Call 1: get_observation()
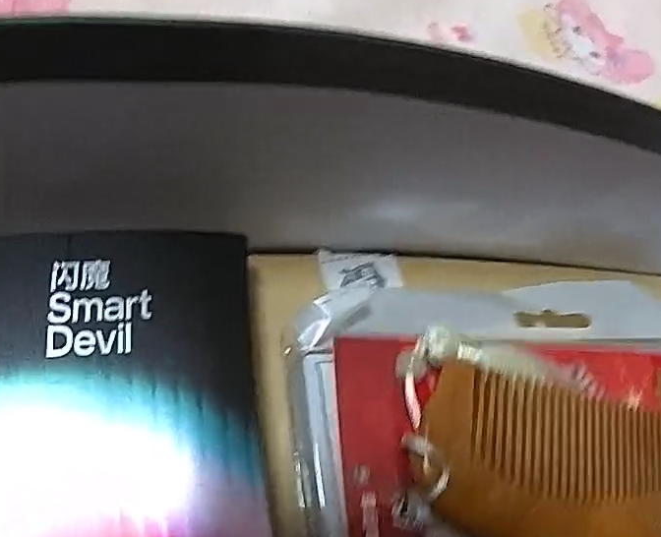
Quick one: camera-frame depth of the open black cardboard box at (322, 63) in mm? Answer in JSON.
{"answer_mm": 116}
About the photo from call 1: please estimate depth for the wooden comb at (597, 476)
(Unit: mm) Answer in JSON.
{"answer_mm": 137}
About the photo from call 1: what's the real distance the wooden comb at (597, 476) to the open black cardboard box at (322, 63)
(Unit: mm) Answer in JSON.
{"answer_mm": 118}
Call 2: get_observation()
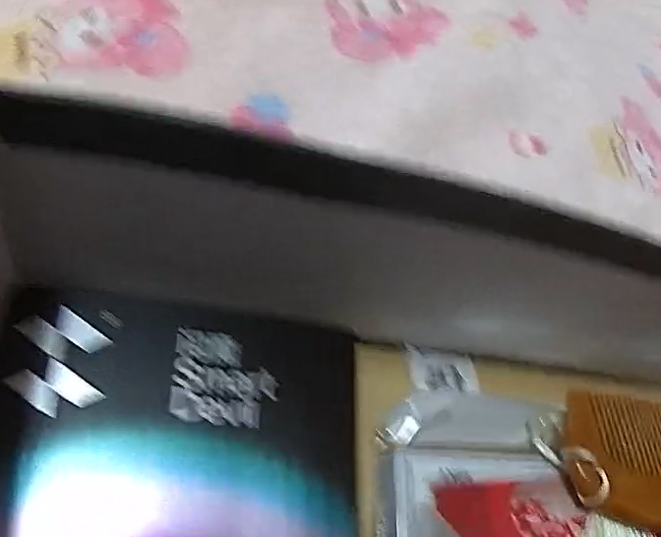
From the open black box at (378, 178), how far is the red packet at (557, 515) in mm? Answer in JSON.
{"answer_mm": 117}
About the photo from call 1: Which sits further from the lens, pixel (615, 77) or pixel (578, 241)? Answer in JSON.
{"answer": "pixel (615, 77)"}
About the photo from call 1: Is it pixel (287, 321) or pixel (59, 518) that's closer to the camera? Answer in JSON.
{"answer": "pixel (59, 518)"}
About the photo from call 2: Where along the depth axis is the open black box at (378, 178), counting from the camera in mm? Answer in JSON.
{"answer_mm": 130}
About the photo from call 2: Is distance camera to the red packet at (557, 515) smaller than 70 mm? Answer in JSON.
{"answer": false}
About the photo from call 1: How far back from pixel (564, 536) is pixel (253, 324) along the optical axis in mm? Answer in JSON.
{"answer_mm": 41}
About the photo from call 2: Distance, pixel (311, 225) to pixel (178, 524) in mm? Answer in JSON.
{"answer_mm": 78}
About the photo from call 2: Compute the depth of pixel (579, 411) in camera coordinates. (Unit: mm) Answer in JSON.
{"answer_mm": 178}
